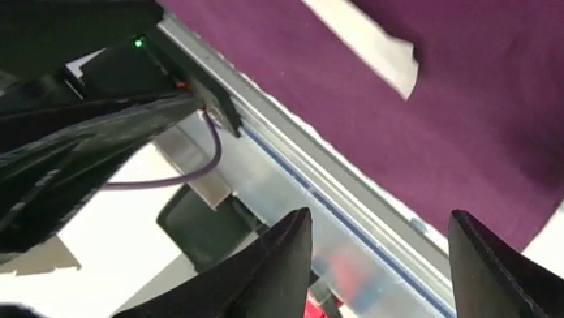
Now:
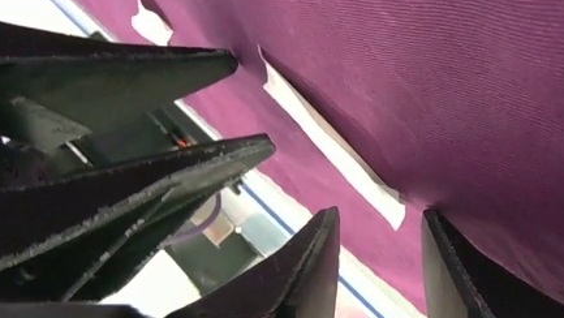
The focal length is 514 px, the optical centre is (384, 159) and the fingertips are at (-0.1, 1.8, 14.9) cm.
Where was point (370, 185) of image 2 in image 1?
[383, 52]
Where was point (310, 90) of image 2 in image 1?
out of view
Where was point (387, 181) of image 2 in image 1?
[401, 36]
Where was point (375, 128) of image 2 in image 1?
out of view
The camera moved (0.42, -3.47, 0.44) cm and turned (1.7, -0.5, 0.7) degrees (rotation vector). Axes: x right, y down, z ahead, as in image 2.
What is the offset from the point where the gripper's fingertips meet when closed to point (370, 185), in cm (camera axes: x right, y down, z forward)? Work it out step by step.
Match in image 1: (383, 52)
Lens distortion: small
Without the rotation = (383, 52) rotated by (-1.7, 0.5, -0.7) degrees = (386, 68)
Parallax in y = 68 - 185 = -117 px
Pixels from centre = 68 - 159 = -91 px
Depth = (focal length * move down - pixels from centre * move ahead) / parallax = (514 * (-3.47) - (-91) * 0.44) / (-117) = (-1783.58 - (-40.04)) / (-117) = -1743.54 / (-117) = 14.9 cm
Right of the camera = (x - centre x) * depth / focal length = (370 - 384) * 14.9 / 514 = -0.4 cm
Down from the camera = (y - centre y) * depth / focal length = (185 - 159) * 14.9 / 514 = 0.8 cm
Offset = (right, down, depth) - fingertips = (-0.4, 0.8, 14.9) - (-0.1, 1.8, 14.9) = (-0.3, -1.0, 0.0) cm
Between the fingers? maybe
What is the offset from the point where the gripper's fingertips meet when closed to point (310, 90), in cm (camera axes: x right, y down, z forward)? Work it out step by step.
Match in image 1: out of view, so can't triangulate
Depth: about 15.3 cm
Right of the camera = (x - centre x) * depth / focal length = (310 - 384) * 15.3 / 514 = -2.2 cm
Down from the camera = (y - centre y) * depth / focal length = (90 - 159) * 15.3 / 514 = -2.1 cm
Offset = (right, down, depth) - fingertips = (-2.2, -2.1, 15.3) - (-0.1, 1.8, 14.9) = (-2.1, -3.9, 0.4) cm
Between the fingers? no
